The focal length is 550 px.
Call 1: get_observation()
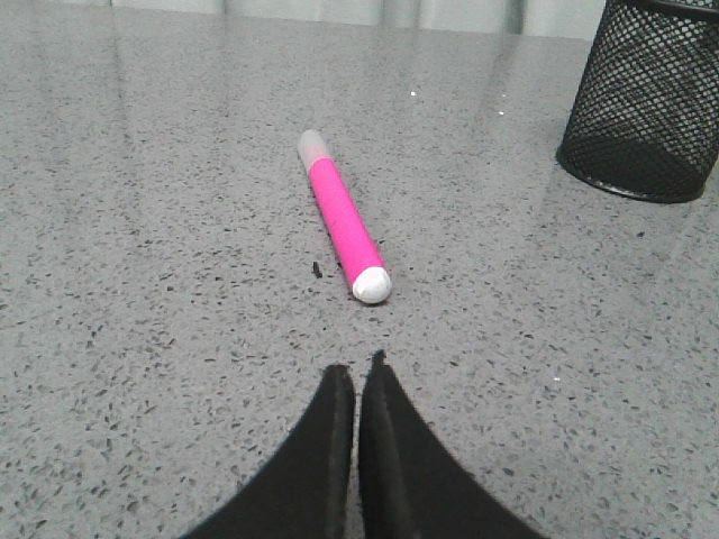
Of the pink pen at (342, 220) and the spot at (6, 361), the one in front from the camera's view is the spot at (6, 361).
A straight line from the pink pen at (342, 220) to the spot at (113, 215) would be 10.1 centimeters long.
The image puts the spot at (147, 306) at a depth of 19.9 centimeters.
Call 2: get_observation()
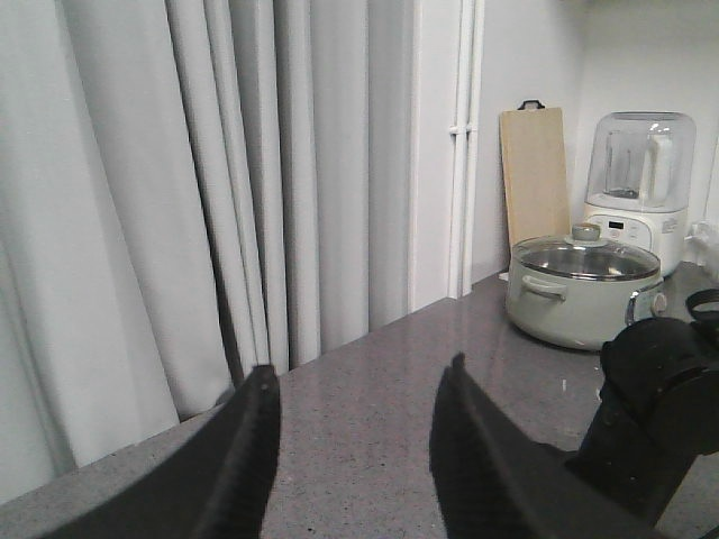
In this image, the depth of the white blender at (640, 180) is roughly 122.5 centimeters.
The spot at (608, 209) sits 125.1 centimeters from the camera.
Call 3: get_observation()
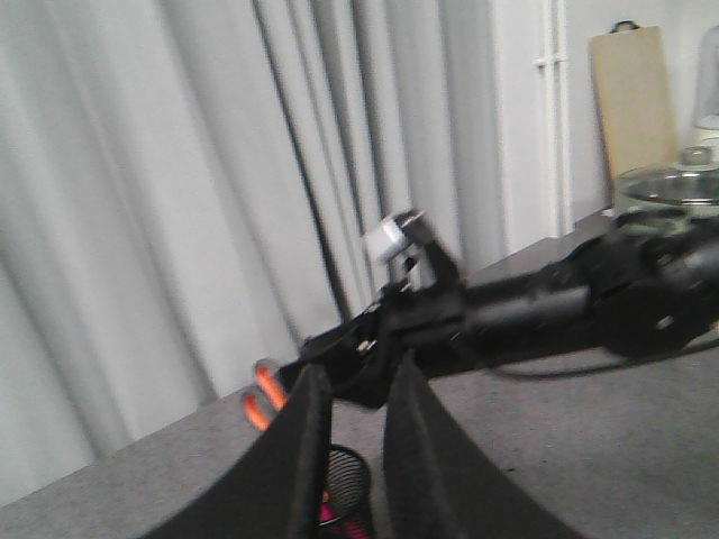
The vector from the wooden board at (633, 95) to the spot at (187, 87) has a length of 96.6 centimeters.
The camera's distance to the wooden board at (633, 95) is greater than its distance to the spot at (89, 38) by 60.9 centimeters.
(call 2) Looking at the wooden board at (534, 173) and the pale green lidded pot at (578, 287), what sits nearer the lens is the pale green lidded pot.
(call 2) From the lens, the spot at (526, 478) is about 7.5 centimeters away.
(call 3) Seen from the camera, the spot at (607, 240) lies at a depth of 33.4 centimeters.
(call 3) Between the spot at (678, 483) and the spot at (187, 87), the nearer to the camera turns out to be the spot at (678, 483).
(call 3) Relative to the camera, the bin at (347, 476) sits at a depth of 44.6 centimeters.
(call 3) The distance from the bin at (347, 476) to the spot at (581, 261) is 25.3 centimeters.
